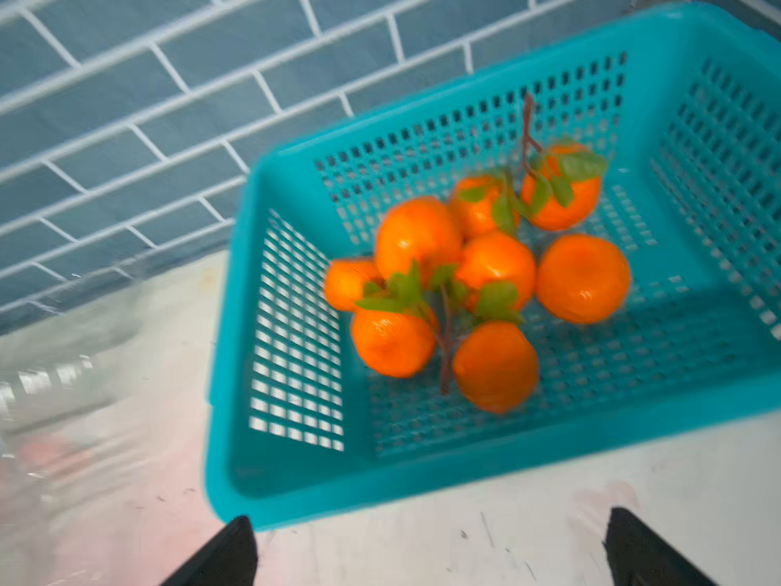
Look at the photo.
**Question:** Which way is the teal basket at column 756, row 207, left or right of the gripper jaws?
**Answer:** right

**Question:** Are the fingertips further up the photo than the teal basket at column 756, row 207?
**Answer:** no

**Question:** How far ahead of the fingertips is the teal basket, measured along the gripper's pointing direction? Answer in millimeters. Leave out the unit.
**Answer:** 183

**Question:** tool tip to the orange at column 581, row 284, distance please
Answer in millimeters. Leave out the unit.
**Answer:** 199

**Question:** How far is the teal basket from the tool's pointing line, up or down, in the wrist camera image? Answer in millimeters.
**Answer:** 48 up

